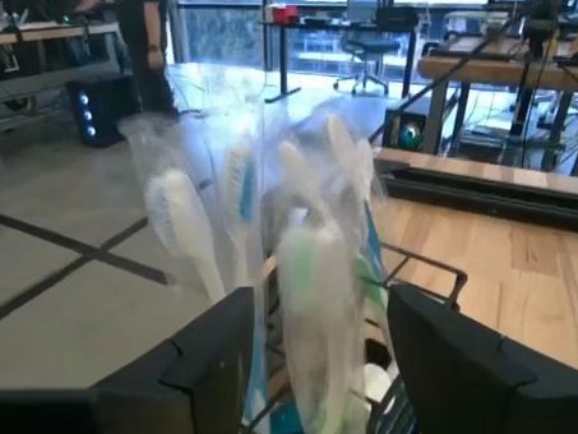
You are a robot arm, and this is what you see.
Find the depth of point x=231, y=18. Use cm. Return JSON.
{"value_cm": 488.6}

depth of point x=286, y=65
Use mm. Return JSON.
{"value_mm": 4712}

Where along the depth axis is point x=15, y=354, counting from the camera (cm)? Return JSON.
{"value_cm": 139.9}

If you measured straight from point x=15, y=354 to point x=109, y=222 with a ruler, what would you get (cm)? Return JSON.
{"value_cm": 92.4}

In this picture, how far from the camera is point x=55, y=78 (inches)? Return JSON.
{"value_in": 118.0}

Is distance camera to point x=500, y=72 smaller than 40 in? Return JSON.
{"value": false}

